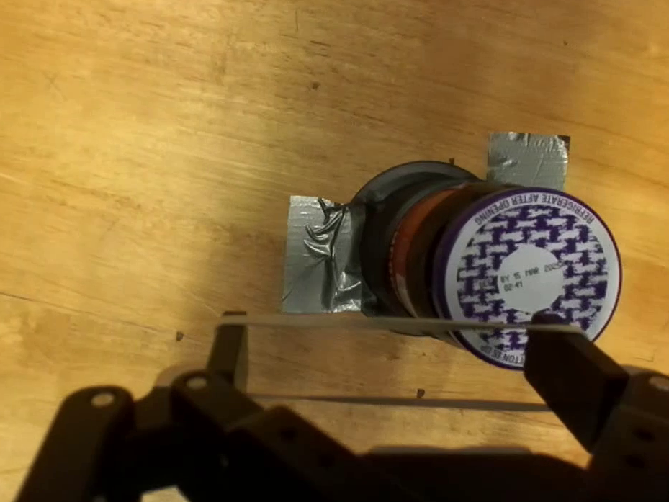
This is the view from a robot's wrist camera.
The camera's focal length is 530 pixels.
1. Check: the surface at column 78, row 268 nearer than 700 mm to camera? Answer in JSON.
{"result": true}
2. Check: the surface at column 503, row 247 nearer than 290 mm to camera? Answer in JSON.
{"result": true}
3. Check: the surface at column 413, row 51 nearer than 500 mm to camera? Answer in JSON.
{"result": true}
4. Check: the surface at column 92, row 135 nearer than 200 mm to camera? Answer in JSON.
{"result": false}
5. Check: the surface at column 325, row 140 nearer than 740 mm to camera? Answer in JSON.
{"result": true}
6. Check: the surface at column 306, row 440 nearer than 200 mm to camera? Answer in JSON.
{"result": true}
